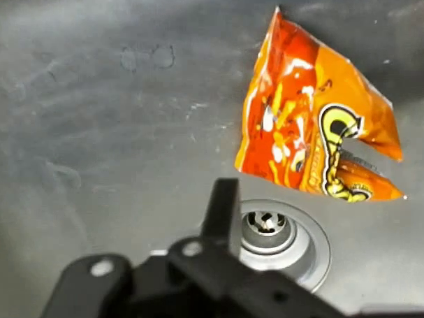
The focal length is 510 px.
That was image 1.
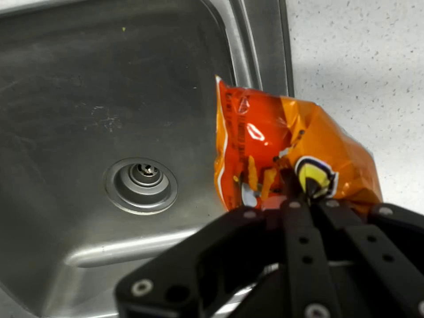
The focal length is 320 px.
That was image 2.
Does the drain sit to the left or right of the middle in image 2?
left
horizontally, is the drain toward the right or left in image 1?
right
